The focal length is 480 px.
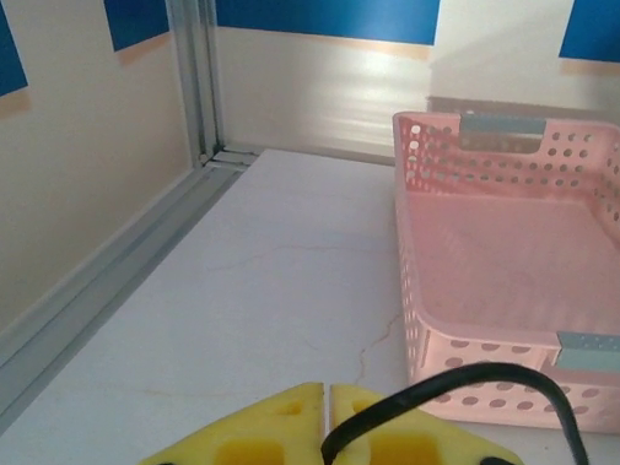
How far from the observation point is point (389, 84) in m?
0.536

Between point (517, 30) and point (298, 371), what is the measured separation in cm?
39.3

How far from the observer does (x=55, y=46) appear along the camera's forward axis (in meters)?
0.389

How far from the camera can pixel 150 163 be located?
1.786ft

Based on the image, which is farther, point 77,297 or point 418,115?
point 418,115

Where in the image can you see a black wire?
(494, 368)

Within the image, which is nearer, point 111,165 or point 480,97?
point 111,165

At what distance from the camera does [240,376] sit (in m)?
0.302

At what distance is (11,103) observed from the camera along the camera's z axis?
14.19 inches

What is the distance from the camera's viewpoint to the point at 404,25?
49.8 cm

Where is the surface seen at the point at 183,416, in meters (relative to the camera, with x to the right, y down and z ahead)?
(-0.073, 0.106, 0.279)

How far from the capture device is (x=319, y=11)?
51.7cm

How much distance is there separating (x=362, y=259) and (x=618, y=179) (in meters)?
0.242

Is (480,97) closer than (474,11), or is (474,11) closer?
(474,11)

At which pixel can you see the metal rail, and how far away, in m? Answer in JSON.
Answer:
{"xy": [89, 286], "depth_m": 0.397}

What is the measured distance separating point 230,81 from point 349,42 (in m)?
0.158

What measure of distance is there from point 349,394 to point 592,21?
0.501 m

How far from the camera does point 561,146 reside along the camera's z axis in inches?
17.71

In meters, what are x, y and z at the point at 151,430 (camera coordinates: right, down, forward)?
(-0.088, 0.110, 0.271)
